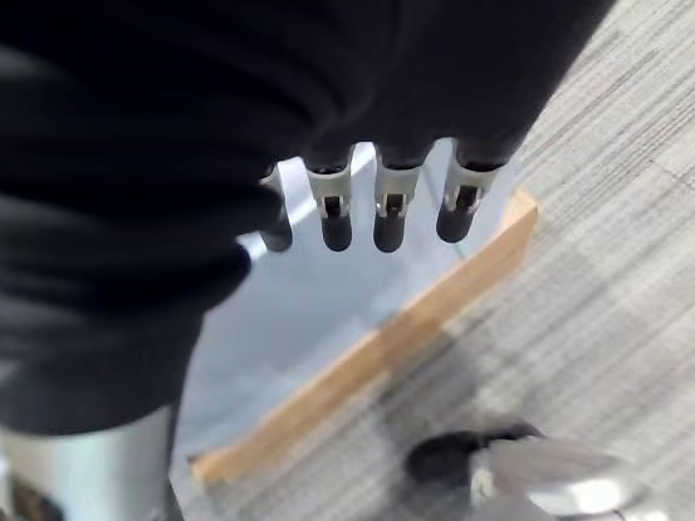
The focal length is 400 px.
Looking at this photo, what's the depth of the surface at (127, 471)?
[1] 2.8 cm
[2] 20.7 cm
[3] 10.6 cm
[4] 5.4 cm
3

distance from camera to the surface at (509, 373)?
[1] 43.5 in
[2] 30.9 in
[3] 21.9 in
3

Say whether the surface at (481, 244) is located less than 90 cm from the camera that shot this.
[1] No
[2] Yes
2

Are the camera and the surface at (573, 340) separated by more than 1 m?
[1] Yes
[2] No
2

